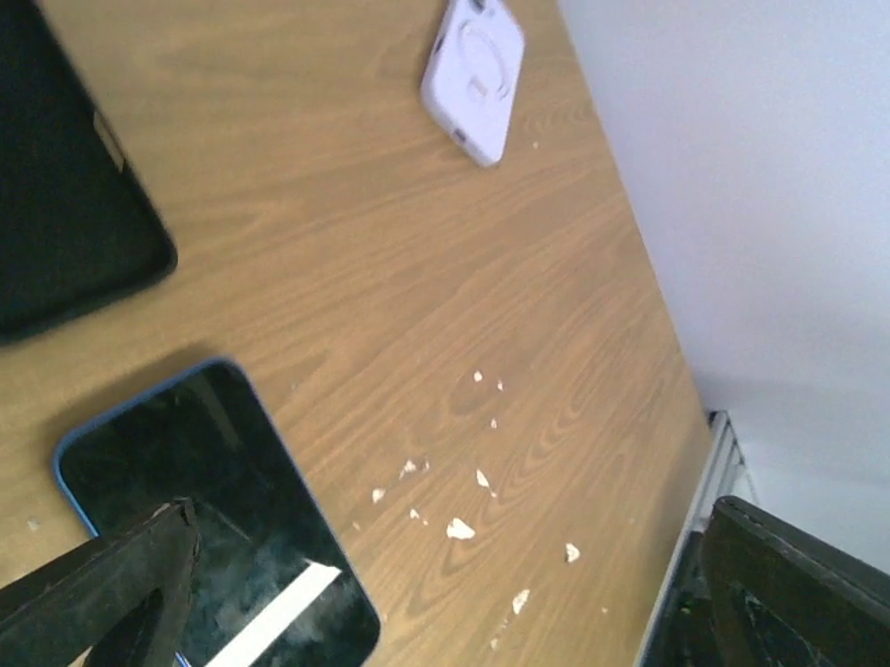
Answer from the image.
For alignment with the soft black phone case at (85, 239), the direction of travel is left.
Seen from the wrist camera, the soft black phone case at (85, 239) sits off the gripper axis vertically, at 23 millimeters up.
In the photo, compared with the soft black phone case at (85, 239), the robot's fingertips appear lower.
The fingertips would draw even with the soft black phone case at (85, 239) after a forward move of 112 millimeters.
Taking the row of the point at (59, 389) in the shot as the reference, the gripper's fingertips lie below it.
